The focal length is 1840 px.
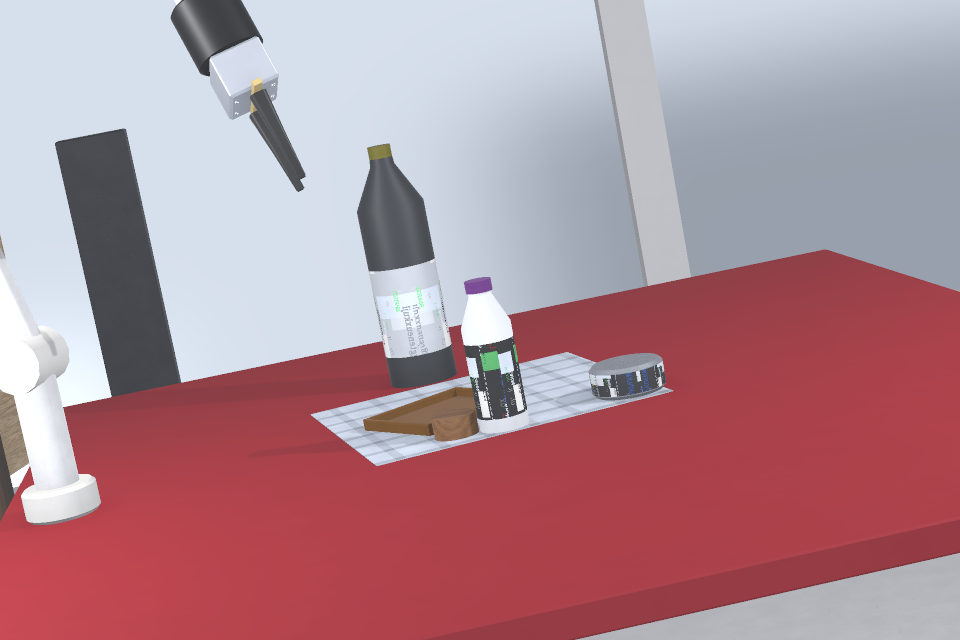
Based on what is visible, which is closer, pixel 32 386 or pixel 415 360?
pixel 32 386

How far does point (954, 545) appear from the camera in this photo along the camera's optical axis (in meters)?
1.437

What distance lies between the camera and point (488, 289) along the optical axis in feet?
6.604

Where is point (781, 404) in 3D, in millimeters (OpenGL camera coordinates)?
(312, -88, -1908)

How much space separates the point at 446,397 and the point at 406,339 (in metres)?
0.155

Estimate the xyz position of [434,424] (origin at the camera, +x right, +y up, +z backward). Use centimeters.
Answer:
(-5.0, -11.5, -203.6)

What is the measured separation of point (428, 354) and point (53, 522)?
22.60 inches

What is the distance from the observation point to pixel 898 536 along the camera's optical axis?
1.430m

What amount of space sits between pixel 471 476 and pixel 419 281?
54.9 cm

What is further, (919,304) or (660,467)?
(919,304)

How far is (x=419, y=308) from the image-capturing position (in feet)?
7.747

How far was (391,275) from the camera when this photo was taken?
7.723 ft

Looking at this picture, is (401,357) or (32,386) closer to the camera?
(32,386)

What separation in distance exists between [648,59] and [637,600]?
4189mm

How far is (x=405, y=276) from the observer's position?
235.2cm

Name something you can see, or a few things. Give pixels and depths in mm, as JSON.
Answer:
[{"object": "can", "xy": [627, 376], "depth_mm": 2059}, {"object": "bottle", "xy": [404, 276], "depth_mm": 2352}]

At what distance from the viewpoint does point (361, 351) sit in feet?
8.946

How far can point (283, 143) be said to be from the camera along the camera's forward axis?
1.855 meters
